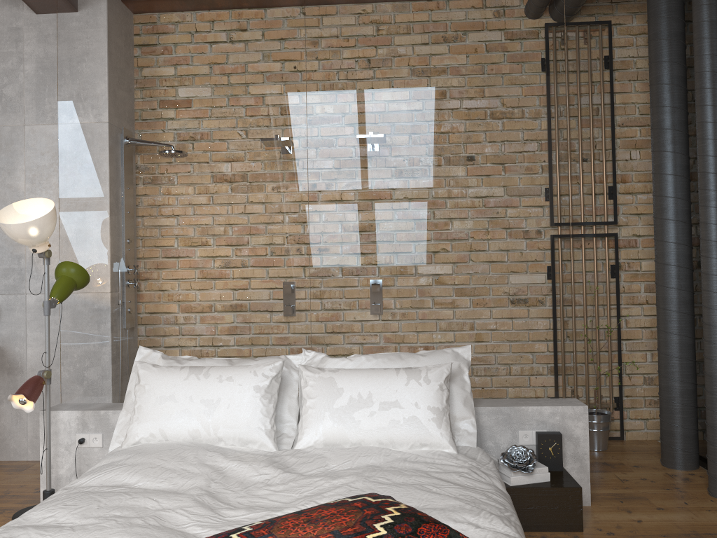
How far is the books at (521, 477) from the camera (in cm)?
292.4
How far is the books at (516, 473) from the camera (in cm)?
292.5
